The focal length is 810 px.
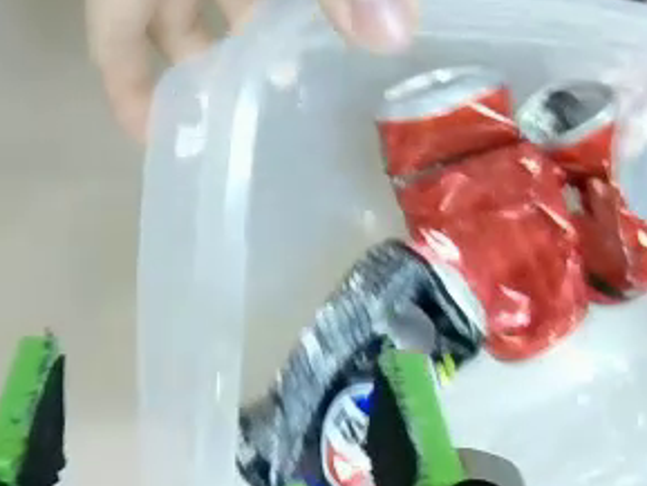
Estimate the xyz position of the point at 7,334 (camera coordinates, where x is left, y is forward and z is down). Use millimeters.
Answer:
(155, 379, 47)

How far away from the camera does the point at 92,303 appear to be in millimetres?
399

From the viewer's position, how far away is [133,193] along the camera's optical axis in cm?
39.8

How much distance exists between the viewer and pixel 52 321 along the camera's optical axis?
15.36 inches

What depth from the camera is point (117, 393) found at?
41.8cm

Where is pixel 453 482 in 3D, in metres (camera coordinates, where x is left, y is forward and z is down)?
(-0.019, 0.113, 0.034)

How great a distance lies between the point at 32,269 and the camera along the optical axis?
1.243 feet

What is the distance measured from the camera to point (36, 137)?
0.36 meters

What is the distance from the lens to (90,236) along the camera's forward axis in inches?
15.40

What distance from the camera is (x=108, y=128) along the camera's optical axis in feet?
1.26

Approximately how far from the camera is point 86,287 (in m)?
0.40
